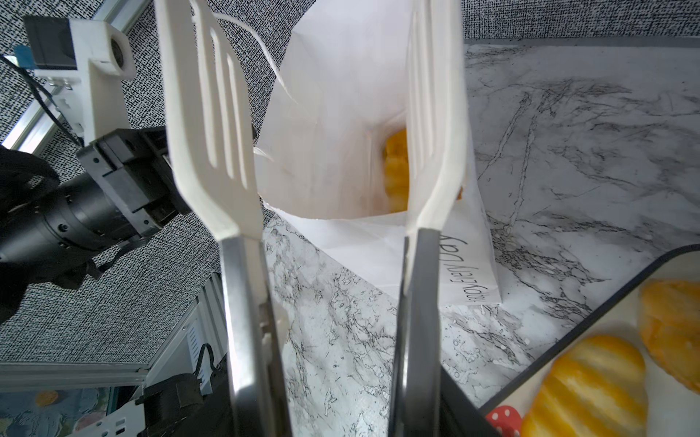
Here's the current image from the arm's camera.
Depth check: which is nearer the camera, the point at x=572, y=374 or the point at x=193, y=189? point at x=193, y=189
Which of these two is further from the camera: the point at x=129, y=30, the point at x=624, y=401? point at x=129, y=30
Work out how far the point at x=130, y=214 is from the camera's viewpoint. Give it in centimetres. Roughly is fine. 17
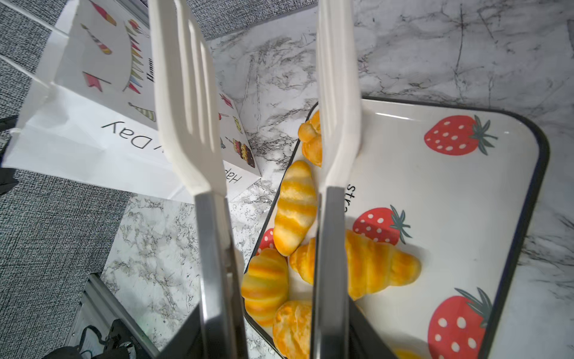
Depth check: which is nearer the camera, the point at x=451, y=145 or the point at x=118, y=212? point at x=451, y=145
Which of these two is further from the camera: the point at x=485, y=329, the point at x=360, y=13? point at x=360, y=13
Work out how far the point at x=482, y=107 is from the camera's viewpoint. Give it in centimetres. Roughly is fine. 24
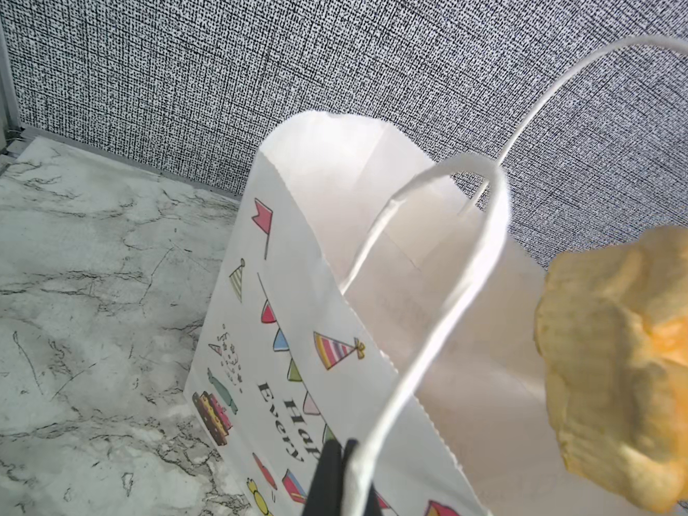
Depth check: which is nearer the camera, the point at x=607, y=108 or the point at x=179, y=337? point at x=179, y=337
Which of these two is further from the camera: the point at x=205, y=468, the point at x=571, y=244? point at x=571, y=244
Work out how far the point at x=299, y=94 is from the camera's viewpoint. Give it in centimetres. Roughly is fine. 43
